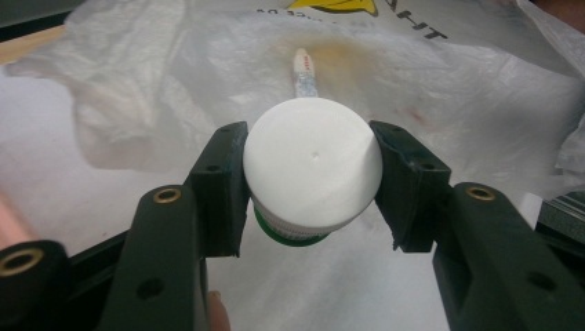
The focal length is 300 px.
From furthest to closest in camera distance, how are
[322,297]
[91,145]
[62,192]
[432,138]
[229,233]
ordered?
[432,138] > [91,145] > [62,192] > [322,297] > [229,233]

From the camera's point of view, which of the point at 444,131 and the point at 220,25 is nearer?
the point at 444,131

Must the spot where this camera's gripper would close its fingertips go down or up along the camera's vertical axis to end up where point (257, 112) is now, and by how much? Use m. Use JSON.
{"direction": "up", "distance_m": 0.046}

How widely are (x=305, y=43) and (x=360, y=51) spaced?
6.9 cm

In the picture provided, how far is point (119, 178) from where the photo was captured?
0.742ft

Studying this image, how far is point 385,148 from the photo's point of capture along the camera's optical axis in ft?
0.26

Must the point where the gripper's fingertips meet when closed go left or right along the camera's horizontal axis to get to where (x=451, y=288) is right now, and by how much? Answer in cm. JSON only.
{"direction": "right", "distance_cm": 2.9}

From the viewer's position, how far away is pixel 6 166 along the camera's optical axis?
0.23m

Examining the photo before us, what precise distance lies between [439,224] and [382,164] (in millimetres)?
21

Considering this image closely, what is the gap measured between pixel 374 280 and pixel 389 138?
0.441 ft

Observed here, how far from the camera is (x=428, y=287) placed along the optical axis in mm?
185

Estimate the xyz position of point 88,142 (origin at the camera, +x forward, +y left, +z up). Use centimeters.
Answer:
(24.6, 16.9, 1.9)

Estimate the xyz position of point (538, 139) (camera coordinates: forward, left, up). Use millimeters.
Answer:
(277, -229, 24)

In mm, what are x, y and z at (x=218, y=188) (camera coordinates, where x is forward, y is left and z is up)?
(68, 17, -5)

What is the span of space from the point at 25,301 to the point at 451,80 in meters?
0.38

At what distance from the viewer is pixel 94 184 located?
8.67 inches

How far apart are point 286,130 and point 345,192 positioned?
2.3 cm

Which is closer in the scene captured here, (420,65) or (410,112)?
(410,112)

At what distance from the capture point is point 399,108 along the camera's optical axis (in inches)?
11.84

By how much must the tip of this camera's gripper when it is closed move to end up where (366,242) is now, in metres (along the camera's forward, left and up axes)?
(0.096, -0.045, -0.056)

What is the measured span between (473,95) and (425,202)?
312 millimetres

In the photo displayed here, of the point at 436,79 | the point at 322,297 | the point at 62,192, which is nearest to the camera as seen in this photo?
the point at 322,297

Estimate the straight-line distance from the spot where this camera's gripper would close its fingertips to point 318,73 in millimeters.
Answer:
246

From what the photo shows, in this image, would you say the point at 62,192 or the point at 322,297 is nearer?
the point at 322,297

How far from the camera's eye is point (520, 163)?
0.26 m

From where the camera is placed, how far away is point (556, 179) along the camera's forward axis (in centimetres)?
24.5

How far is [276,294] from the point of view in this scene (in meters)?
0.18
